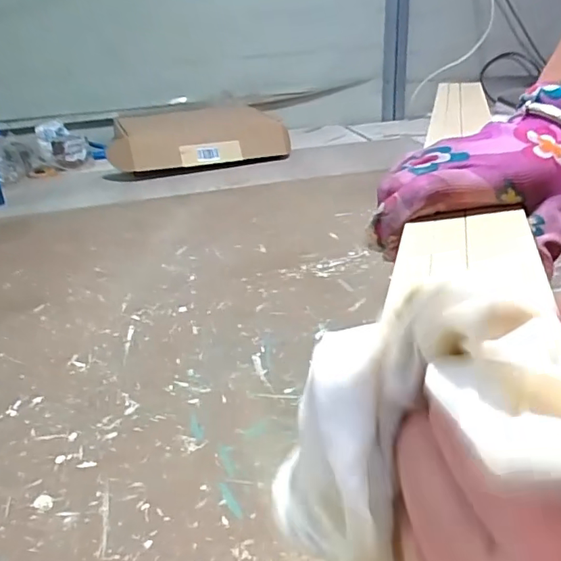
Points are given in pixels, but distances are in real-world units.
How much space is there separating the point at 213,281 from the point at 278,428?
29.8cm

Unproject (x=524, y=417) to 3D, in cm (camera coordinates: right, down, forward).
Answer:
(4.1, 2.3, 8.8)

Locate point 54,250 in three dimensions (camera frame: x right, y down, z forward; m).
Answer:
(-0.351, -0.047, 0.799)

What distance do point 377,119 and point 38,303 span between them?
1326 mm

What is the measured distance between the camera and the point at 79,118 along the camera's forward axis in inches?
58.01

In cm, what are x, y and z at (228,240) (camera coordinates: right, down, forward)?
(-8.1, -6.3, 80.5)

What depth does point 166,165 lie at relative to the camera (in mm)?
1178

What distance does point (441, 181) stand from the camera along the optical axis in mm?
274

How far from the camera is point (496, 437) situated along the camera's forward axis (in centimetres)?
8.9

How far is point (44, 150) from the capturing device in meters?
1.401

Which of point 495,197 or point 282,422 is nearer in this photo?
point 495,197

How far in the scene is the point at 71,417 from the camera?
0.455 meters

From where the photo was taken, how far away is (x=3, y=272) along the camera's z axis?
74.9 centimetres

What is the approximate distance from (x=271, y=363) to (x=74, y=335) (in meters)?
0.235

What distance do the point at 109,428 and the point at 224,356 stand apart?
132mm

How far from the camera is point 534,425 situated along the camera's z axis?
8.6cm

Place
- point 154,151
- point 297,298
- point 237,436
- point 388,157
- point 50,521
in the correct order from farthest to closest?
point 388,157
point 154,151
point 297,298
point 237,436
point 50,521

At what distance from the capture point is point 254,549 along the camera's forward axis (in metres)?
0.327

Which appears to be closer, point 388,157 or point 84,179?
point 84,179

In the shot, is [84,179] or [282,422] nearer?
[282,422]

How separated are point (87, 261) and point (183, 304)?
22.9cm

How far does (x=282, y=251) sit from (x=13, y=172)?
0.871 meters

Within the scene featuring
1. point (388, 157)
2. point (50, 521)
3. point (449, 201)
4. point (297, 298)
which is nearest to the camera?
point (449, 201)
